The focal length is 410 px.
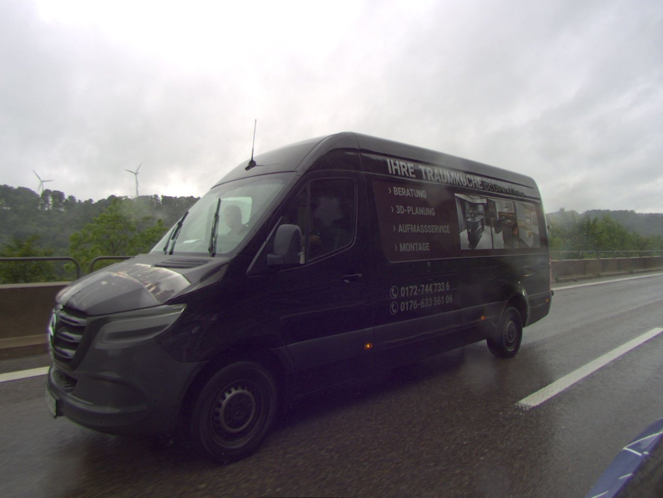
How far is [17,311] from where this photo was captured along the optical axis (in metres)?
5.63

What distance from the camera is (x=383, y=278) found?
4009mm

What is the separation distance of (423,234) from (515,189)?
2.48m

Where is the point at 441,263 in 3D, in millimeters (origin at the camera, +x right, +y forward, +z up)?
(1180, 4487, -145)

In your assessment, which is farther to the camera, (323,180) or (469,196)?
(469,196)

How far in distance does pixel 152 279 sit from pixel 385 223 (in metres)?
2.13

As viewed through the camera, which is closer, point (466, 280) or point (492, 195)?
point (466, 280)

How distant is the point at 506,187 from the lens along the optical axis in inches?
233

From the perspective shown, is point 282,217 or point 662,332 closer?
point 282,217

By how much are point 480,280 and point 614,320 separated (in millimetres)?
5253

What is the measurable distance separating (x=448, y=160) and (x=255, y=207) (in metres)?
2.31

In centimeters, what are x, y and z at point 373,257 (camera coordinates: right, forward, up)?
(38, 372, -7)

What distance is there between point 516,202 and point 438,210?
80.1 inches

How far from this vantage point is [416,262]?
417 cm

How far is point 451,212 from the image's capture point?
15.7 ft

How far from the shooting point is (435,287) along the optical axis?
4477mm

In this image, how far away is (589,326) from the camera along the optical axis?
26.0ft

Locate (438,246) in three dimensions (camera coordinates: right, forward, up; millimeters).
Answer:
(1137, 4466, 23)

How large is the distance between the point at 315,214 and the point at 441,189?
1.94 meters

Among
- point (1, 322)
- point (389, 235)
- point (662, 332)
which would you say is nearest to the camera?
point (389, 235)

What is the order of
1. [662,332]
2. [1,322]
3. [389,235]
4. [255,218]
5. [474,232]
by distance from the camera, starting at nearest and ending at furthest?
1. [389,235]
2. [255,218]
3. [474,232]
4. [1,322]
5. [662,332]

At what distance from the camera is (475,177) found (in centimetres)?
524

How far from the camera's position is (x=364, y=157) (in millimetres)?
3753
